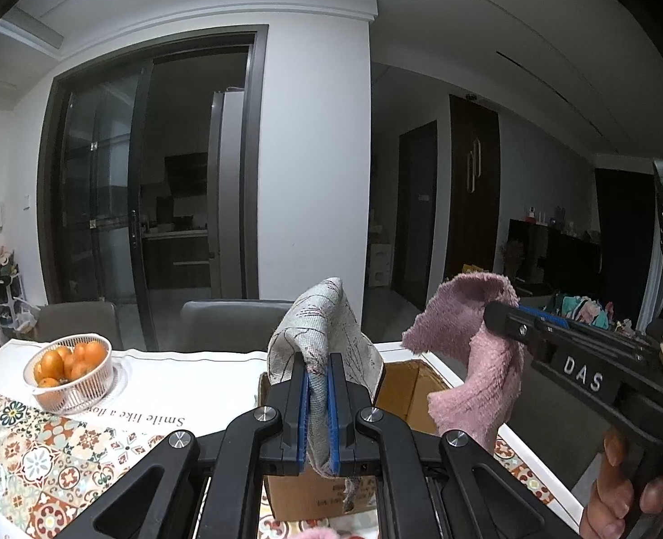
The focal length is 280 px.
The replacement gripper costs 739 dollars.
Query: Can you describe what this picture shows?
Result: In a home, a gripper holds a patterned grey cloth over an open cardboard box on a table, with a pink cloth held by another gripper on the right and a white basket of orange fruit on the left.
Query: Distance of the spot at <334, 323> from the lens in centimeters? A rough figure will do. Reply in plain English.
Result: The camera is 15 centimeters from the spot at <334, 323>.
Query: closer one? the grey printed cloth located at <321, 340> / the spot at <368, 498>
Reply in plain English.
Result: The grey printed cloth located at <321, 340> is nearer the lens.
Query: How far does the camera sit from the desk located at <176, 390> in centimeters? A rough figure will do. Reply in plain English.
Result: Maybe 46 centimeters.
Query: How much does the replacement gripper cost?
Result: 739 dollars
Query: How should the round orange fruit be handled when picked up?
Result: Gently, without squeezing
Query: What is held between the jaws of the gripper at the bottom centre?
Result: It is holding a light grey cloth with a printed pattern.
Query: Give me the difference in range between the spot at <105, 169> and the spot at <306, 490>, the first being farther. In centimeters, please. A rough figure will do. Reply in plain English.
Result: The spot at <105, 169> is 96 centimeters farther back.
